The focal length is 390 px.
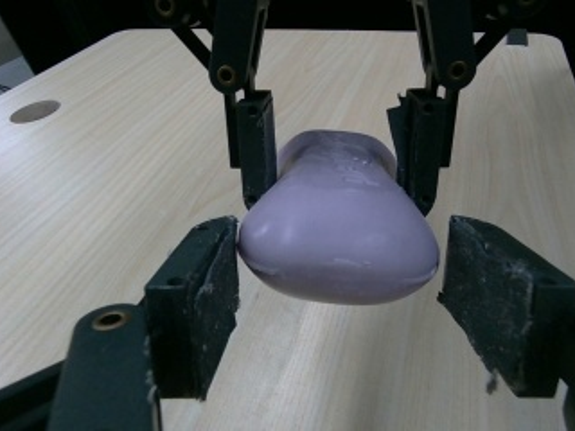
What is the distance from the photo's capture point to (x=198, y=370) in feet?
0.24

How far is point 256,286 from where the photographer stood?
0.716ft

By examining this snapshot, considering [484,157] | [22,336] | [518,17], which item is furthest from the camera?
[484,157]

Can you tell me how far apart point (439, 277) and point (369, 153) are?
0.376 feet

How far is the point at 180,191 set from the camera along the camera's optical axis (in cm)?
29.3

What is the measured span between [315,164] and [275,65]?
37.9cm

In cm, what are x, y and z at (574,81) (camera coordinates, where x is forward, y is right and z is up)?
(34.8, 26.9, 12.6)

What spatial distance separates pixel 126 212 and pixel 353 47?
13.15 inches

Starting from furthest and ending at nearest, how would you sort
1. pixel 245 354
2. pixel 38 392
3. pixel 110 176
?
pixel 110 176, pixel 245 354, pixel 38 392

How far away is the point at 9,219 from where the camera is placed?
0.29 meters

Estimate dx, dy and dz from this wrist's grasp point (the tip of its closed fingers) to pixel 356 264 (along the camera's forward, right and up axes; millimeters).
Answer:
(-16, 1, -5)

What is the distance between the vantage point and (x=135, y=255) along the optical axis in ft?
0.81

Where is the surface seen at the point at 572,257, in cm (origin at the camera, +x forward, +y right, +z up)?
(20.5, 15.7, -2.3)

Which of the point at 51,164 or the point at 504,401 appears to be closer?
the point at 504,401

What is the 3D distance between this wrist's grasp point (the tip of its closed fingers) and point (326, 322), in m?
0.10

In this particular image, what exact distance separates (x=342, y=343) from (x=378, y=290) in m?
0.10

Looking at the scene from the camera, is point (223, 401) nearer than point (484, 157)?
Yes

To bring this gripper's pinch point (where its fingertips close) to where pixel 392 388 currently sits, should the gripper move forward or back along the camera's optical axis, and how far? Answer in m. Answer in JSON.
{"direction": "forward", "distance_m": 0.054}

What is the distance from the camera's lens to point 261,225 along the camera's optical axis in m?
0.10

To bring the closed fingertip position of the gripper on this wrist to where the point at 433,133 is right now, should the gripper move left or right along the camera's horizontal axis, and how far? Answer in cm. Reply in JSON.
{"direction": "right", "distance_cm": 2.6}

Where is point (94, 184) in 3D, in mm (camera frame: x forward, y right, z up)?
(313, -150, 25)

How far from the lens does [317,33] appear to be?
519 mm

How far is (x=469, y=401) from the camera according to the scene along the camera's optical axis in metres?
0.16

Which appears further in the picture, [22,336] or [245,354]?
[22,336]

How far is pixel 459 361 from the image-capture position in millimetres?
172

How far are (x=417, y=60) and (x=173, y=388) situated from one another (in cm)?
43.6

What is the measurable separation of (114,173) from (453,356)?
0.915 ft
